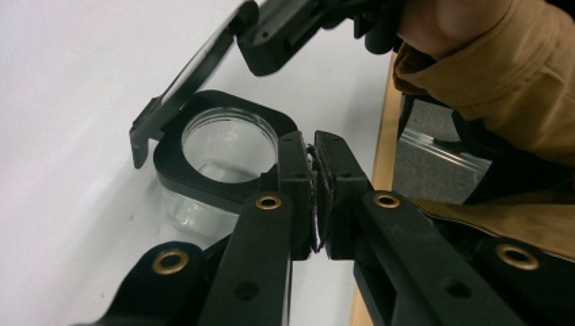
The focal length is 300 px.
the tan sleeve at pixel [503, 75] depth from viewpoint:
8 inches
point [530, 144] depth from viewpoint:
10 inches
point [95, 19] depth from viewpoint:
13 inches
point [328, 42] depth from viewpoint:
16 inches
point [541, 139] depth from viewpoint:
10 inches
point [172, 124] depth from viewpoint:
7 inches
